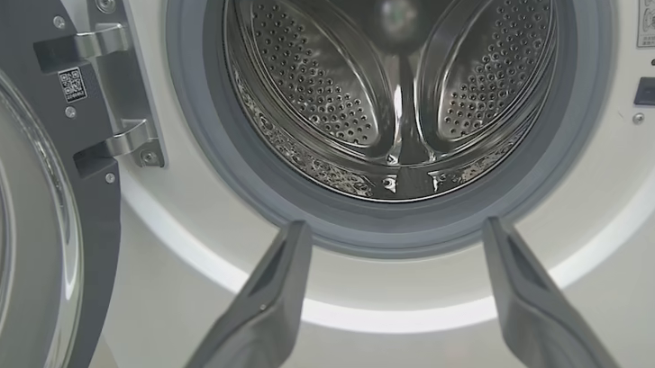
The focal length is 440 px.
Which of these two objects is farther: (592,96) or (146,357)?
(146,357)

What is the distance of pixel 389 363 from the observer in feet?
1.407

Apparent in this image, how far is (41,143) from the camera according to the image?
0.275m

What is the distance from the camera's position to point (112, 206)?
1.088 feet

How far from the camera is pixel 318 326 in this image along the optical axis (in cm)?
42.0

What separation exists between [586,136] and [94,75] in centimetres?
35.5

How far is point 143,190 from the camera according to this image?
38.8cm

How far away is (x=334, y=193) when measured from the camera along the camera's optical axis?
39.6 centimetres

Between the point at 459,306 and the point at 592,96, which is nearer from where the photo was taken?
the point at 592,96

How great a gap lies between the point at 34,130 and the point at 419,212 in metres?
0.283

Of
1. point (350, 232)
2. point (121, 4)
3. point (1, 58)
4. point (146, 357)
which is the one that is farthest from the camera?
point (146, 357)

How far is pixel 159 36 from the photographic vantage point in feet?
1.068

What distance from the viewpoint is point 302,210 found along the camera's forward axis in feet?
1.266

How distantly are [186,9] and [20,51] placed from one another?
10.4 centimetres

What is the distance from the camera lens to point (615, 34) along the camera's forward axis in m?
0.274

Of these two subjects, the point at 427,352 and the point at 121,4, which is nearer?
the point at 121,4

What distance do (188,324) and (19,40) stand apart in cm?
29.0

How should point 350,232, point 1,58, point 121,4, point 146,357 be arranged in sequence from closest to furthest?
point 1,58, point 121,4, point 350,232, point 146,357

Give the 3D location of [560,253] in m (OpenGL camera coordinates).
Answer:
(0.199, -0.059, -0.350)

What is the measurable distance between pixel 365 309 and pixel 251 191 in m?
0.155

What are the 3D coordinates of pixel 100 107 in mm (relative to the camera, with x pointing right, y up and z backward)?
(-151, 52, -315)

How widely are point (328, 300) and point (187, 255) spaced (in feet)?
0.436

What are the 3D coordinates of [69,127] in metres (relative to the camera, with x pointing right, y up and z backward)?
(-0.158, 0.035, -0.293)
